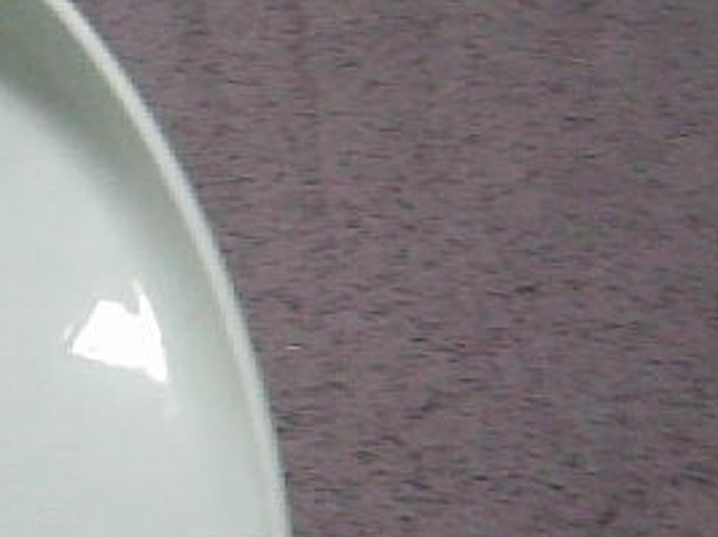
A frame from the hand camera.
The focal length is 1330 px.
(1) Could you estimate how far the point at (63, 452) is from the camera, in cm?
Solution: ~14.8 cm
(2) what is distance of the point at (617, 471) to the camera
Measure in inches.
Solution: ~15.5 in
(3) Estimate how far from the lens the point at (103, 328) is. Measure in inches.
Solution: ~5.9 in
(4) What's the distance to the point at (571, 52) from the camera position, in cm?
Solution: ~57.7 cm
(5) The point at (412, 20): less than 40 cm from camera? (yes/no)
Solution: no
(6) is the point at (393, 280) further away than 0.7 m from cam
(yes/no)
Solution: no
